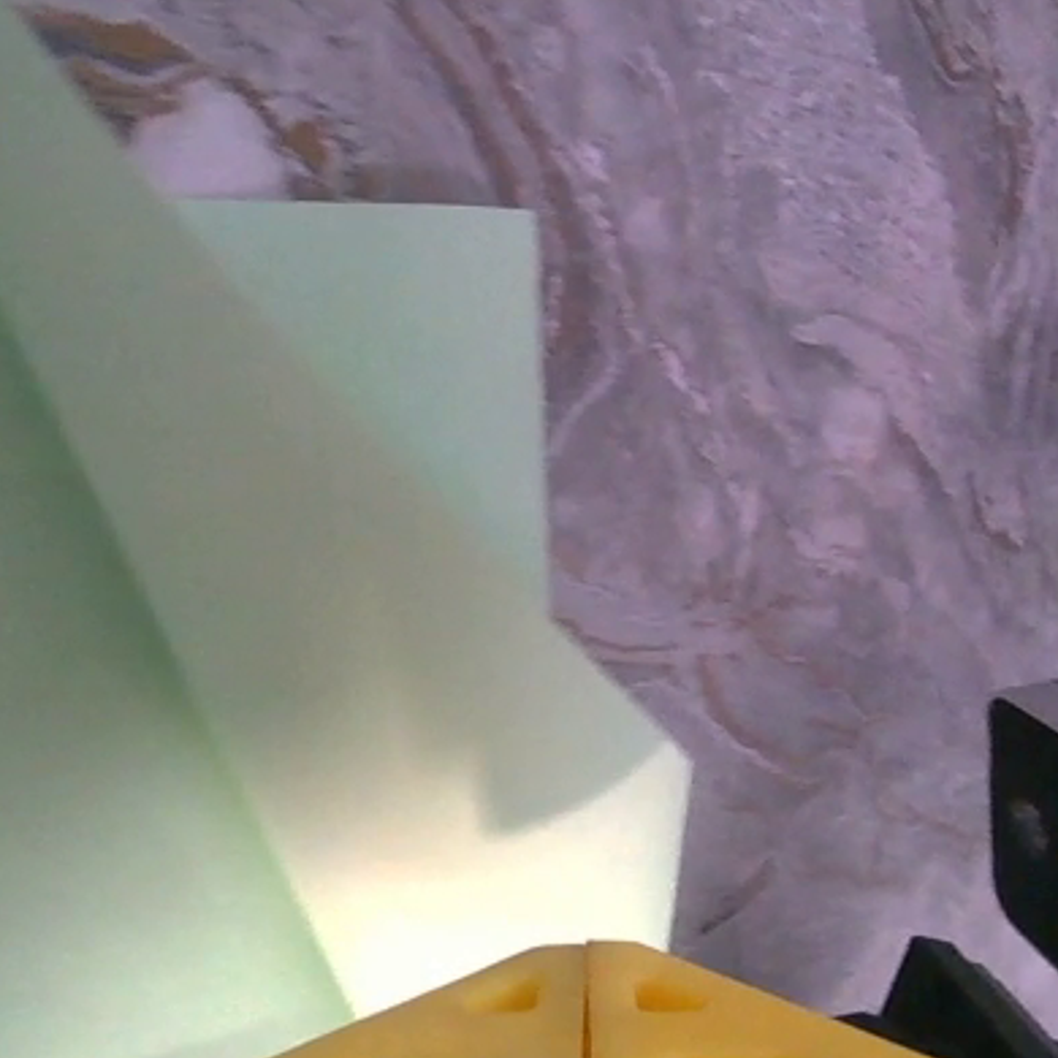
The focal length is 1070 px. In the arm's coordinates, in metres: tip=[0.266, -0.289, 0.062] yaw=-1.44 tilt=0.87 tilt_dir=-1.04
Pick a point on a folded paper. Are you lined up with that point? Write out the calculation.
Folded paper: pixel (9, 763)
Where the gripper would land if it went straight down: (284, 860)
Gap right in the image ≈ -0.029 m
Gap up in the image ≈ 0.018 m
Image right, in the arm's axes = (cos(yaw), sin(yaw)) = (cos(-1.44), sin(-1.44)) = (0.130, -0.991)
Image up, in the arm's axes = (-sin(yaw), cos(yaw)) = (0.991, 0.130)
Move = gap right × image right + gap up × image up = -0.029 × (0.130, -0.991) + 0.018 × (0.991, 0.130) = (0.014, 0.031) m
New position = tip + move = (0.266, -0.289) + (0.014, 0.031) = (0.280, -0.258) m
Length of the move = √(0.014² + 0.031²) = 0.034 m
Lined up (within 0.02 m)? 0.034 ≥ 0.02, so no
